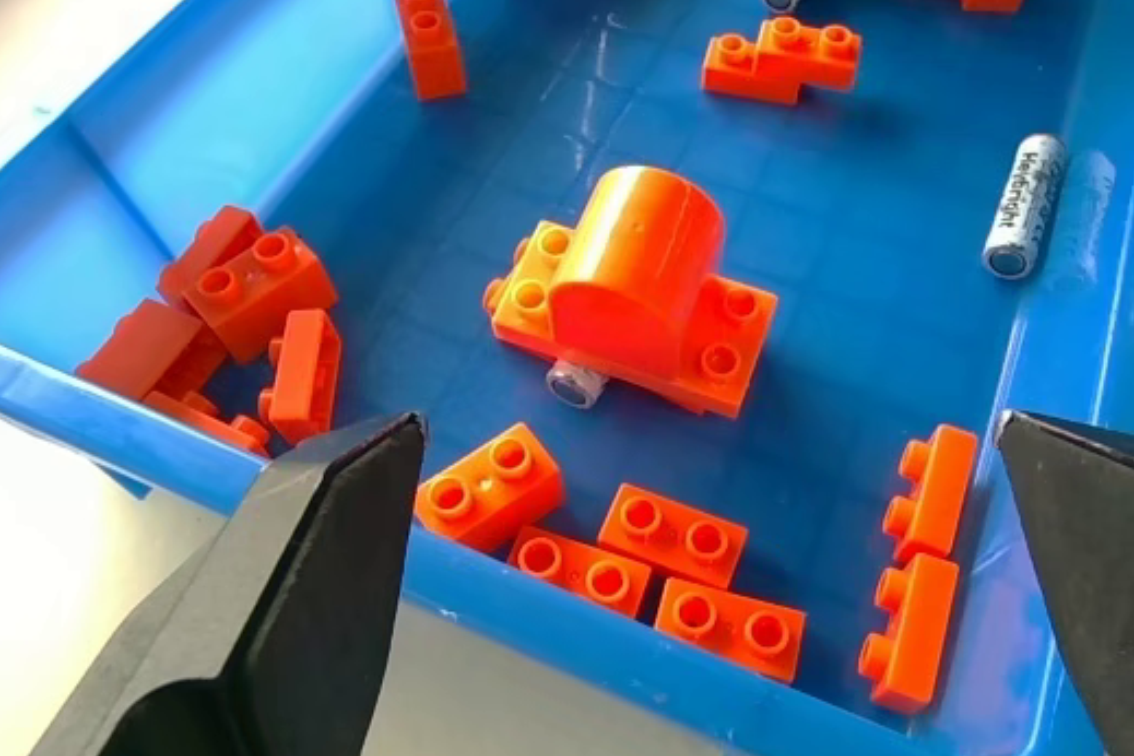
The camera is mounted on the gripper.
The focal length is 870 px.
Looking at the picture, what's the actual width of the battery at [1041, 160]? 1.3 centimetres
